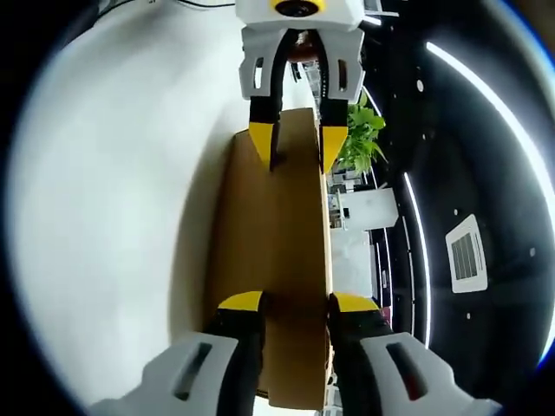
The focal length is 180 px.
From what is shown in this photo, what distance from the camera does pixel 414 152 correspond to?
3081mm

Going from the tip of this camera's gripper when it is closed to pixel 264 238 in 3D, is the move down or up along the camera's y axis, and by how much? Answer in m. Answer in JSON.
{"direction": "up", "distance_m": 0.035}

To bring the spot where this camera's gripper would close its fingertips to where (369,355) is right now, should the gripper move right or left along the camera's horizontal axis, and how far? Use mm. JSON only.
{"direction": "right", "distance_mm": 17}

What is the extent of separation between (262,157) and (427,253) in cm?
411.2

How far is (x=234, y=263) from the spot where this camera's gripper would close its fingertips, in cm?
5.8

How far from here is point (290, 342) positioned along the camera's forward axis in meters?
0.096

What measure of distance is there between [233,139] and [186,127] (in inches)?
3.42

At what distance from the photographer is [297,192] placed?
14.5 centimetres

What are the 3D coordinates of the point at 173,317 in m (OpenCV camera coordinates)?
(-0.094, 0.085, 0.106)

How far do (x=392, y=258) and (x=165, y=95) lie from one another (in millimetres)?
6096

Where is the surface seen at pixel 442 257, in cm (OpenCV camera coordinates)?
(279.6, 85.2, 241.8)

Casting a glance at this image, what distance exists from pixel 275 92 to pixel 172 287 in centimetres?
18.1

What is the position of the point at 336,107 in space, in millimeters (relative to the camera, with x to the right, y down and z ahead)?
(38, -87, 132)

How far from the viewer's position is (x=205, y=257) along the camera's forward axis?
0.511 ft

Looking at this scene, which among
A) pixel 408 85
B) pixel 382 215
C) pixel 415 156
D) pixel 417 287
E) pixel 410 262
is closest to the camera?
pixel 408 85

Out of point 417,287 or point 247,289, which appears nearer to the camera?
point 247,289

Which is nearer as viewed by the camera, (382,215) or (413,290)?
(413,290)

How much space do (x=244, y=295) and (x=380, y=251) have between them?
19.827 ft

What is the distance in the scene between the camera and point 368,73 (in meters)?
3.466

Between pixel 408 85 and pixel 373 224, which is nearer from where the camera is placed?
pixel 408 85

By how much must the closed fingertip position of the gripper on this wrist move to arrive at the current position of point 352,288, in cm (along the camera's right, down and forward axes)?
(35.5, 40.1, 85.0)

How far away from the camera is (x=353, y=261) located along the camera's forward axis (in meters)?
1.052

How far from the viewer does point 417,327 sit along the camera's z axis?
3.185 metres

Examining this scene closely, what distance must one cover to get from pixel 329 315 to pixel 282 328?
0.032m

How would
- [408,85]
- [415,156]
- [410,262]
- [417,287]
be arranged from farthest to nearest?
[410,262] > [417,287] > [415,156] > [408,85]

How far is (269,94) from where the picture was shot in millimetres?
129

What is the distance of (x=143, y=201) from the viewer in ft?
0.333
